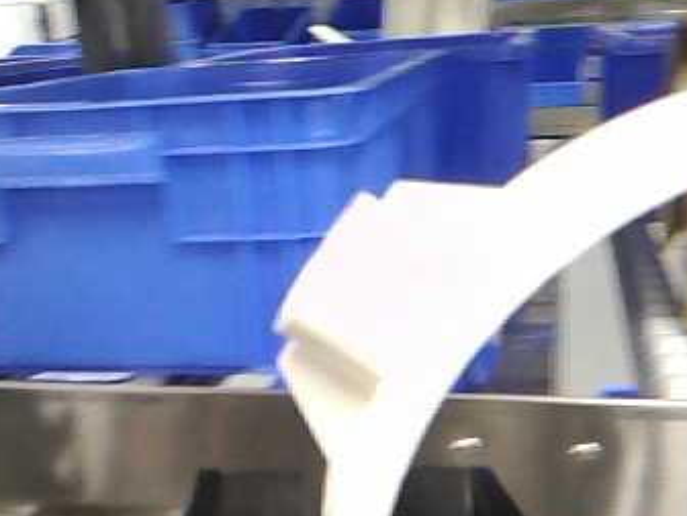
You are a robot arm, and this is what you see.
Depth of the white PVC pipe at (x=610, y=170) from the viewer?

The white PVC pipe at (x=610, y=170) sits about 10.4 cm away.

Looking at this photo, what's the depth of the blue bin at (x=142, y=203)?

It's roughly 56.8 cm from the lens.

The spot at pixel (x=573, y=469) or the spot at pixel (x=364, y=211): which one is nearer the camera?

Pretty sure it's the spot at pixel (x=364, y=211).

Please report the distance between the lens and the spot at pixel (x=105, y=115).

Roughly 53.8 cm from the viewpoint.

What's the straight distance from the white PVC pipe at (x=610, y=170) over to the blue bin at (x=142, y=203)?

48.6 cm or so.

